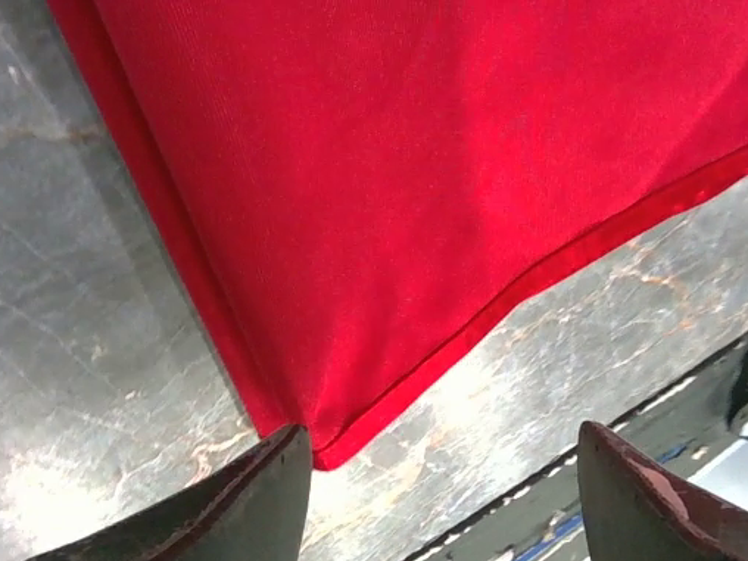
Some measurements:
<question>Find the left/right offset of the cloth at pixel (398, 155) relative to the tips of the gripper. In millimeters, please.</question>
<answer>10 millimeters to the left.</answer>
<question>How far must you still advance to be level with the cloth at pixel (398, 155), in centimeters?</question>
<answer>5.7 centimeters.</answer>
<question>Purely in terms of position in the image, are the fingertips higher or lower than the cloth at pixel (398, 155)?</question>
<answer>Lower.</answer>
